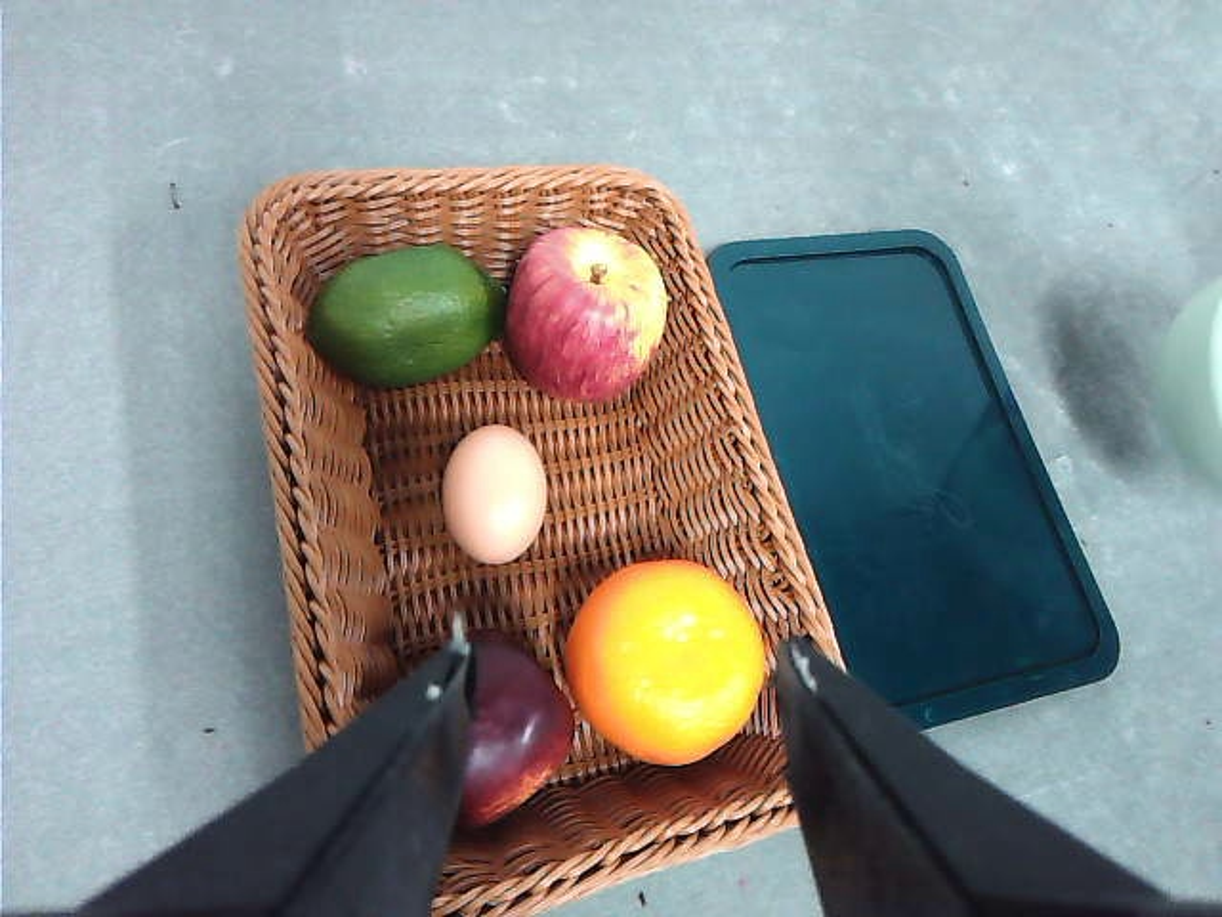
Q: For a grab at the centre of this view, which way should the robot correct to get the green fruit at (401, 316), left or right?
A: left
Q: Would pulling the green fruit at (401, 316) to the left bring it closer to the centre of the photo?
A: no
